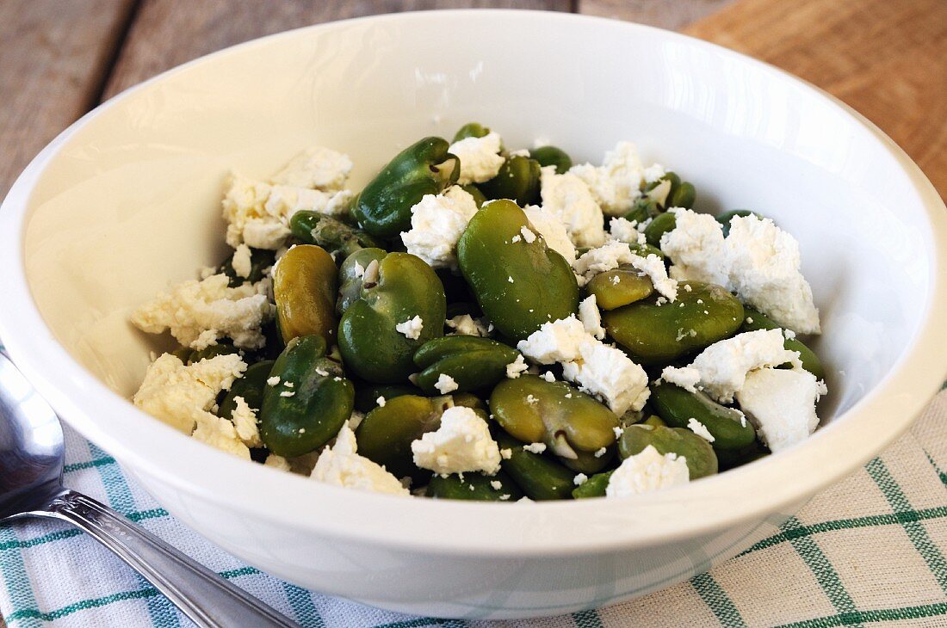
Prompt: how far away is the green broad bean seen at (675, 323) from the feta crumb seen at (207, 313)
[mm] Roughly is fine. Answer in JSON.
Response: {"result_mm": 91}

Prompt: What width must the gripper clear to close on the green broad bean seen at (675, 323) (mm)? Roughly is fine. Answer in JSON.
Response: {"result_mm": 14}

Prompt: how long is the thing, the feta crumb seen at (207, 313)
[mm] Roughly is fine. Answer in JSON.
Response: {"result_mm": 27}

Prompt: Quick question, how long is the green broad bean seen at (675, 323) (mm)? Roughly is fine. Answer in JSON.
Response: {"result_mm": 25}

